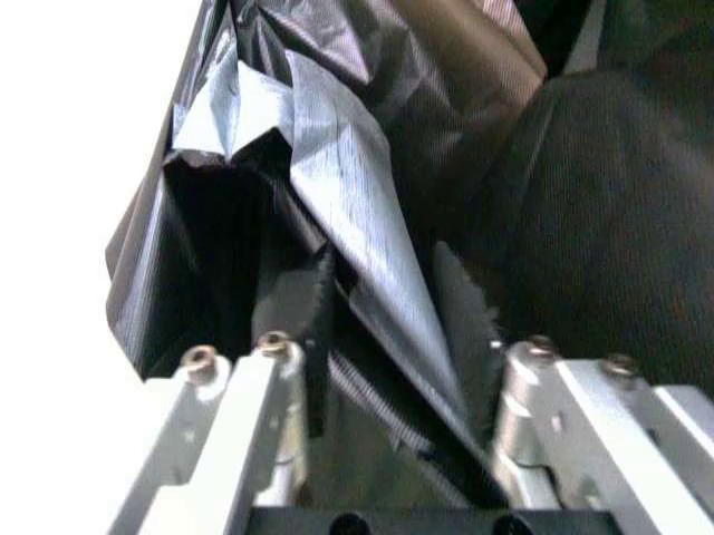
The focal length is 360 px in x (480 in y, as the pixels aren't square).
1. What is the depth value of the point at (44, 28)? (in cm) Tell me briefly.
The point at (44, 28) sits 17.5 cm from the camera.
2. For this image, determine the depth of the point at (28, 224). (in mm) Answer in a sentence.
The point at (28, 224) has a depth from the camera of 172 mm.
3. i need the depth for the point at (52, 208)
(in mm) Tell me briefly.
The point at (52, 208) is at a depth of 178 mm.
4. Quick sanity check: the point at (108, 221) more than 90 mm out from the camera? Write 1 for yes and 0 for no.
1
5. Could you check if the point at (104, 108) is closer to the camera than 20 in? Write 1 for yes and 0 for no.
1
